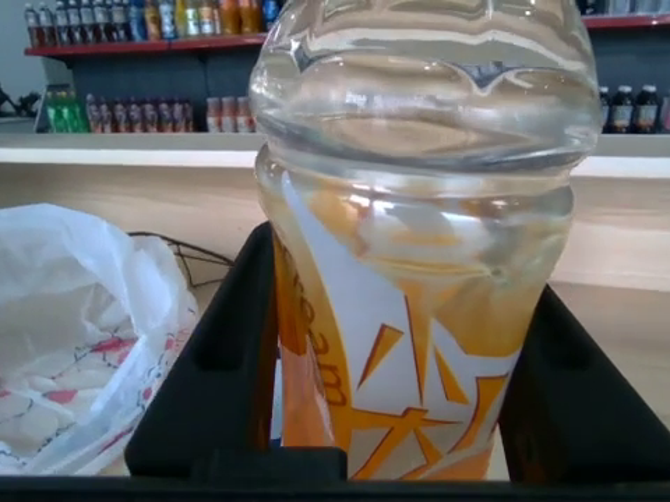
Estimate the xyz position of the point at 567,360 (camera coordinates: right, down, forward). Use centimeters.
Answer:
(4.3, 2.0, 8.3)

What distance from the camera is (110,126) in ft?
6.480

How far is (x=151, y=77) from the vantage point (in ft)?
6.905

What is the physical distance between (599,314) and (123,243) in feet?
1.664

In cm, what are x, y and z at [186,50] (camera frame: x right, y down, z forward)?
(-65.7, -88.9, 203.4)

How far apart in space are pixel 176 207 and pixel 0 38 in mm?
3300

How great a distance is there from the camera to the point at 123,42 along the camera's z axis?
6.145ft

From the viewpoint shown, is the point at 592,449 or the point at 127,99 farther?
the point at 127,99

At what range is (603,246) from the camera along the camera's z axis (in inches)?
20.66

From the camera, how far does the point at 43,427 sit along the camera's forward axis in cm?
38.5

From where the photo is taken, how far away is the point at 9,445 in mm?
368

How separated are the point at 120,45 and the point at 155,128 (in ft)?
1.140

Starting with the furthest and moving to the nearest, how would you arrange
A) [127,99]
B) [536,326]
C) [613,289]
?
1. [127,99]
2. [613,289]
3. [536,326]

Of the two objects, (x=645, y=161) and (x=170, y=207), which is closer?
(x=645, y=161)

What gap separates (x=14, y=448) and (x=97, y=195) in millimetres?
455

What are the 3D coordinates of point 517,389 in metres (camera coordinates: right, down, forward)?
(0.034, 0.026, 0.085)

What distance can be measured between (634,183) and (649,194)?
22 millimetres

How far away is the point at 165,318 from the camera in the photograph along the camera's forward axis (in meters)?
0.428

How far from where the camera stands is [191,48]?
6.117 feet

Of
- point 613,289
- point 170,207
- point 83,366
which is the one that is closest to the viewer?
point 83,366

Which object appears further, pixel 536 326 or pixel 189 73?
pixel 189 73

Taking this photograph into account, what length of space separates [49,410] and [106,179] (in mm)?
409

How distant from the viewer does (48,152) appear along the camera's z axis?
2.005ft
